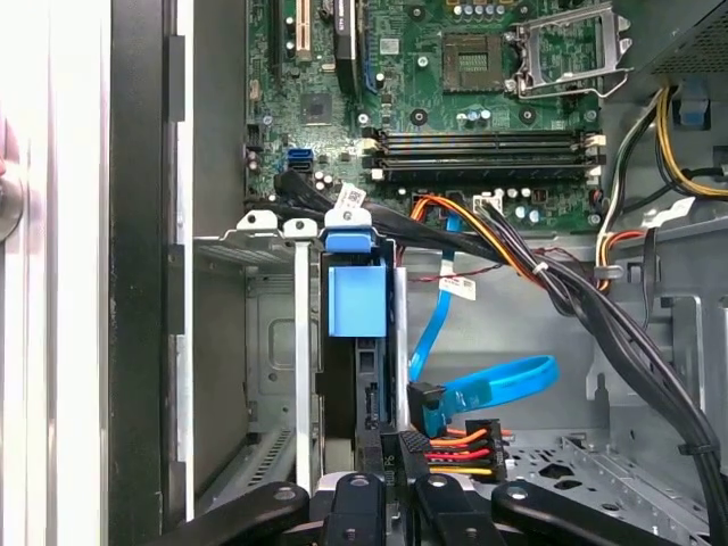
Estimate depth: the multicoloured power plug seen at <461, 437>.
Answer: From the viewpoint of this photo, the multicoloured power plug seen at <461, 437> is 7.0 inches away.
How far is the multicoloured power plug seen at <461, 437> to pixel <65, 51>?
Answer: Taking depth into account, the multicoloured power plug seen at <461, 437> and pixel <65, 51> are 15.5 inches apart.
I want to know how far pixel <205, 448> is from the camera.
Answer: From the viewpoint of this photo, pixel <205, 448> is 8.5 inches away.
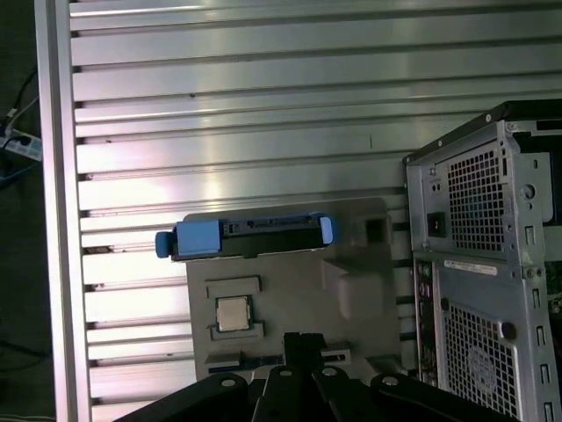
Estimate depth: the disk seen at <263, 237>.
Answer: From the viewpoint of this photo, the disk seen at <263, 237> is 8.8 inches away.
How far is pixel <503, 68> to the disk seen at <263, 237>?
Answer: Taking depth into account, pixel <503, 68> and the disk seen at <263, 237> are 14.4 inches apart.
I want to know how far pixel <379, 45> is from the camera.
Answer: From the viewpoint of this photo, pixel <379, 45> is 15.4 inches away.
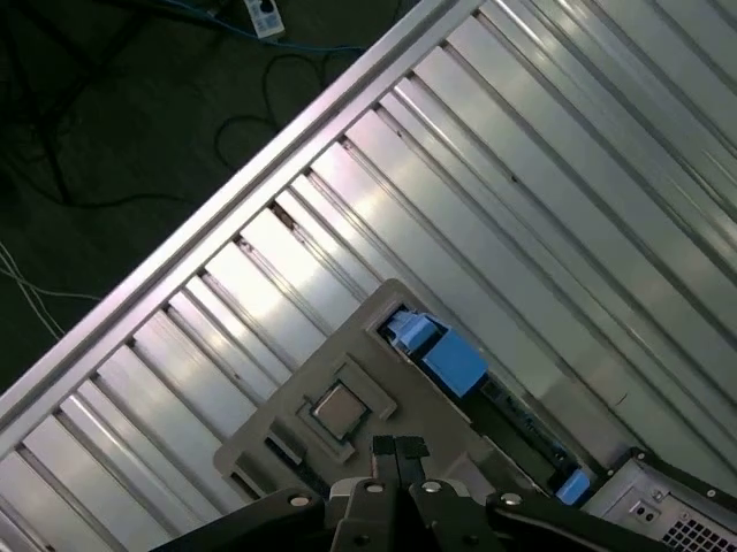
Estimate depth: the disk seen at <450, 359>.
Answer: From the viewpoint of this photo, the disk seen at <450, 359> is 8.5 inches away.
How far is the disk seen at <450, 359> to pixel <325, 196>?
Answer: Taking depth into account, the disk seen at <450, 359> and pixel <325, 196> are 8.3 inches apart.
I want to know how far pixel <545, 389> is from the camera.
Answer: From the viewpoint of this photo, pixel <545, 389> is 14.9 inches away.
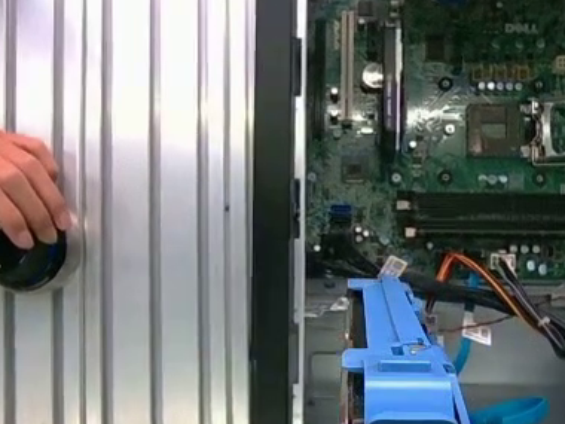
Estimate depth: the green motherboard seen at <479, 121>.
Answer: From the viewpoint of this photo, the green motherboard seen at <479, 121> is 18.1 inches away.
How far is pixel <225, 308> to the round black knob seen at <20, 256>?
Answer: Taking depth into account, pixel <225, 308> and the round black knob seen at <20, 256> are 6.1 inches apart.
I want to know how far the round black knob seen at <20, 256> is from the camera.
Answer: From the viewpoint of this photo, the round black knob seen at <20, 256> is 18.0 inches away.
